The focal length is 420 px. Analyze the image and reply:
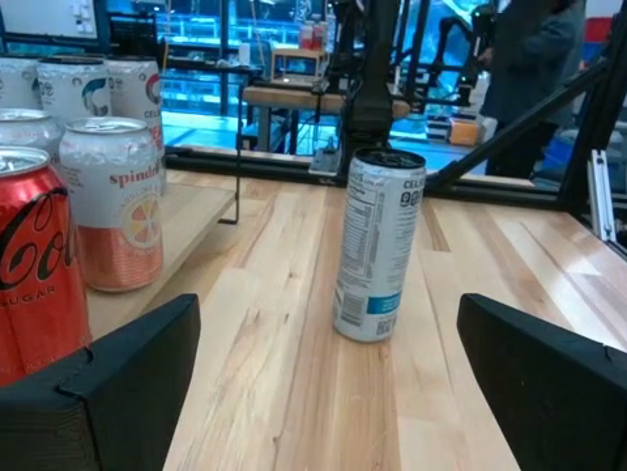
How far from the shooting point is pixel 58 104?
354mm

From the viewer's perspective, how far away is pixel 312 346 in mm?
357

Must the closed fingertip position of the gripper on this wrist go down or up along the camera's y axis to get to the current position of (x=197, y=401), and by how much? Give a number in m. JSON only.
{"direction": "down", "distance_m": 0.096}

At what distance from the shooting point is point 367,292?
0.34 meters

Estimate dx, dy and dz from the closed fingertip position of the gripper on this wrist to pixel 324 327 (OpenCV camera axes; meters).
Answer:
(0.005, 0.063, 0.272)

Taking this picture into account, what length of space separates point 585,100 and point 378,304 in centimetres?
61.9

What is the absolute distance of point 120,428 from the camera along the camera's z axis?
0.07 m

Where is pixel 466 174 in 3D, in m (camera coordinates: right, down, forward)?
(0.298, -0.118, 0.841)

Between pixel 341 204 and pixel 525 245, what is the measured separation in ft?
0.89

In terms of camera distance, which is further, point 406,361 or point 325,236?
point 325,236

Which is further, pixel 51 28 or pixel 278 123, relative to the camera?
pixel 51 28

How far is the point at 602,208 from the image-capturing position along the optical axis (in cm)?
69.2

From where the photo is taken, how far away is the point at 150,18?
3.46 meters

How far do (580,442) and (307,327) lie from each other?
1.039 feet

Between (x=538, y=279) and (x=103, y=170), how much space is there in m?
0.48

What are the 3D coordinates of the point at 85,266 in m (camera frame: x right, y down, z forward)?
(-0.169, 0.023, 0.304)

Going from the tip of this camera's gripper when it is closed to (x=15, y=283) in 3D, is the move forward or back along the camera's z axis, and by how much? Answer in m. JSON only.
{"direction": "forward", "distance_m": 0.085}

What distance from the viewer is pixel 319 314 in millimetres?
398

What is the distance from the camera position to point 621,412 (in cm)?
6.3

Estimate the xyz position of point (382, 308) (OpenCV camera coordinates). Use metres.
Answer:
(0.055, 0.059, 0.349)

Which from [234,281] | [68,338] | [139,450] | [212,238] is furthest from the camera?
[212,238]

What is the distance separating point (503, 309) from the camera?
0.313 feet

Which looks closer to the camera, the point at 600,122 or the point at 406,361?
the point at 406,361

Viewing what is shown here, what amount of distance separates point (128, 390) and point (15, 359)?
0.20 meters

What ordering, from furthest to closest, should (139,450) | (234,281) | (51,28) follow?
(51,28)
(234,281)
(139,450)

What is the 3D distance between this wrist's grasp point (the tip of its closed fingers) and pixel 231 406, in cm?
21.4
